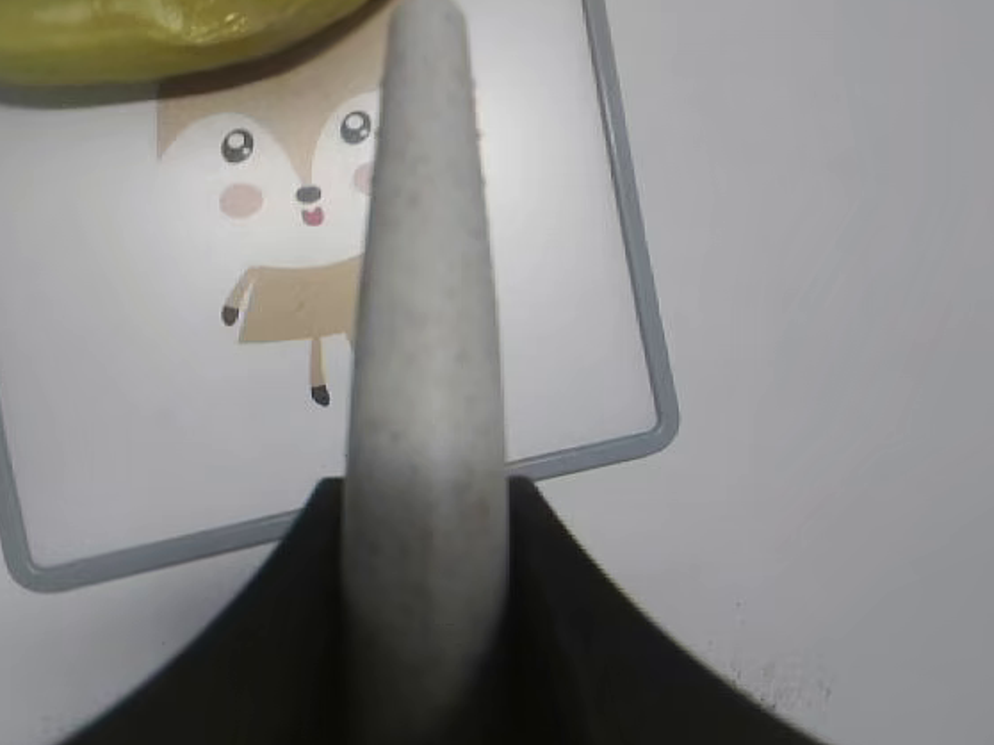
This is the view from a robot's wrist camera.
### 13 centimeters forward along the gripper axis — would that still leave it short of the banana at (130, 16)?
Yes.

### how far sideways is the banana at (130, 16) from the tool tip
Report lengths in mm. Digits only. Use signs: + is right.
-81

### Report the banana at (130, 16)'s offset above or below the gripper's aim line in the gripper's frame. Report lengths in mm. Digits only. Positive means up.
60

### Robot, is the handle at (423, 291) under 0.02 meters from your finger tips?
No.

